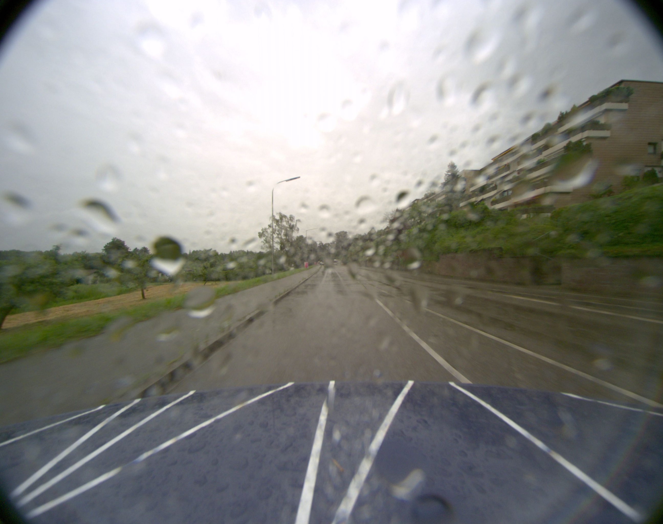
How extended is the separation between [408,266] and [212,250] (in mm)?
38725

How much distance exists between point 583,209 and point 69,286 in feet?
89.1

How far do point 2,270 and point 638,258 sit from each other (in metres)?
29.0

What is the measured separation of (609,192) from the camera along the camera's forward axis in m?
20.0

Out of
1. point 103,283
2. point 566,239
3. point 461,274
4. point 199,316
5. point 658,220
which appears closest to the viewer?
point 199,316

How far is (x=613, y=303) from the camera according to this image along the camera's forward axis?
7405 millimetres

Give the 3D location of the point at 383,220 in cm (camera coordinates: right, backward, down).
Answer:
(944, -4317, -819)

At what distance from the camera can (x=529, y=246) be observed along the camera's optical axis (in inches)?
590

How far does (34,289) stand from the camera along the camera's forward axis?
11.6 m

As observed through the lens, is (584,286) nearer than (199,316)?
No

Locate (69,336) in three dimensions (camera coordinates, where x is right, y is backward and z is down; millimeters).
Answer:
(-5131, -4545, 1404)

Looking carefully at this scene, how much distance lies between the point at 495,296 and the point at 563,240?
6445mm

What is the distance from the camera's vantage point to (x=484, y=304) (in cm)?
1519

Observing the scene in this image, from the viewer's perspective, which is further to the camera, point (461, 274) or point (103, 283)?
point (103, 283)

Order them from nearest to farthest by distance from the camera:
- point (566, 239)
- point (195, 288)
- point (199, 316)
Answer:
point (199, 316)
point (566, 239)
point (195, 288)

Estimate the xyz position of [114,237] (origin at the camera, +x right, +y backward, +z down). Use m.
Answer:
(-61.17, -65.15, -7.61)

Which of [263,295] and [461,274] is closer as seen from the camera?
[263,295]

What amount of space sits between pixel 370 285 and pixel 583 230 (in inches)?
393

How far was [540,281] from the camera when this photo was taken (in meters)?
11.9

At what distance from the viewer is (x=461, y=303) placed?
17514 mm

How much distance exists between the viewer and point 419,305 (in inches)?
336

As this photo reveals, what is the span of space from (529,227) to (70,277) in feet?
106

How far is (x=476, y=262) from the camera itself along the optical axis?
15923 millimetres
